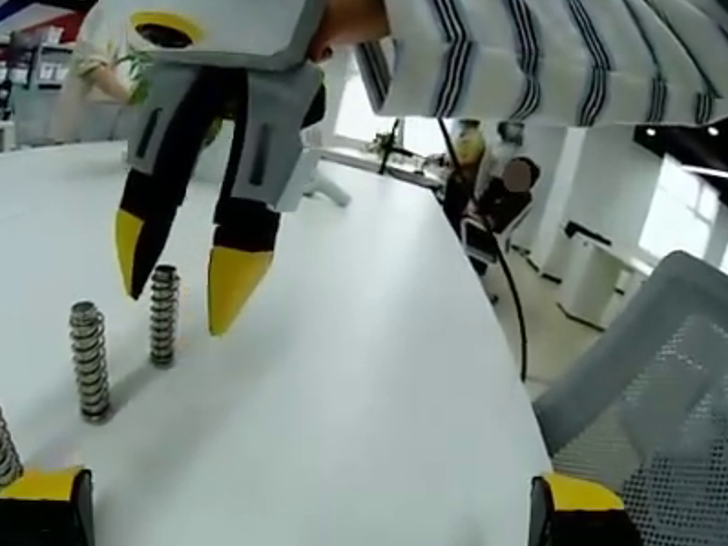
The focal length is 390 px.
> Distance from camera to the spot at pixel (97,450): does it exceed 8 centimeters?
Yep
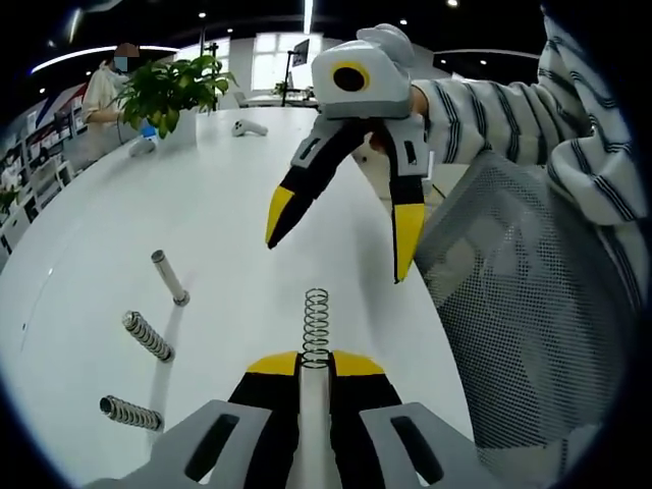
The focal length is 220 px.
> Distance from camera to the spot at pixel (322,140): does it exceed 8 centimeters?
Yep
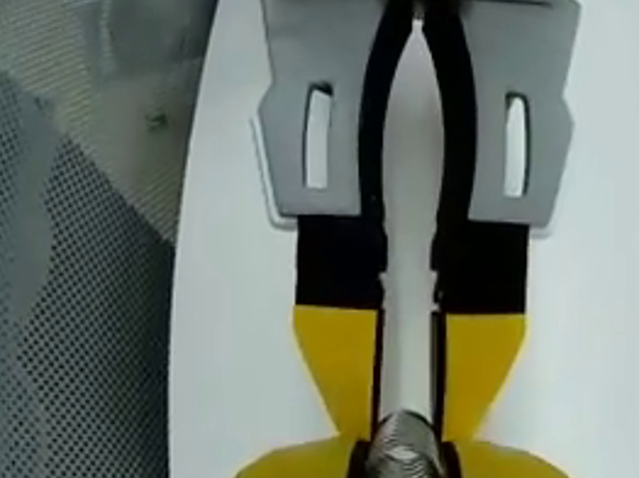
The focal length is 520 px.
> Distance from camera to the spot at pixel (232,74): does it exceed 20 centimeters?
Yep
